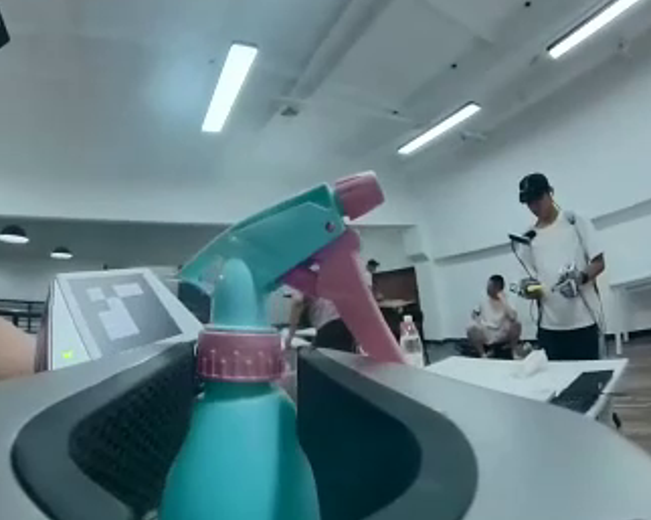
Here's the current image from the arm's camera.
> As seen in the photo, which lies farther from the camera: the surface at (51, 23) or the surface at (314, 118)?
The surface at (314, 118).
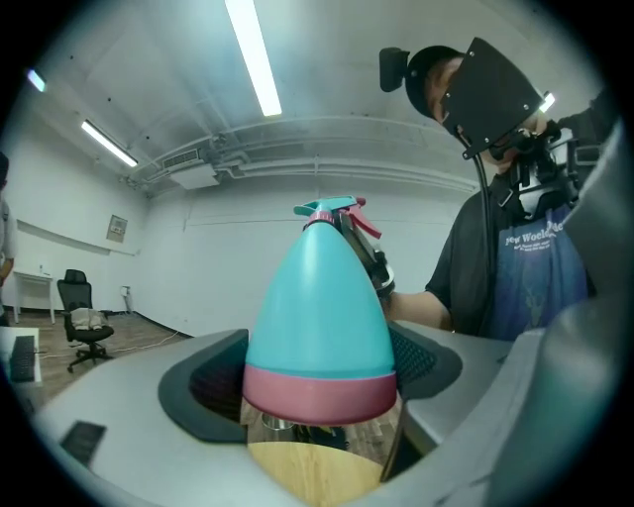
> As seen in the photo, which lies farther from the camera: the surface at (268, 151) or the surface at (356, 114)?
The surface at (268, 151).
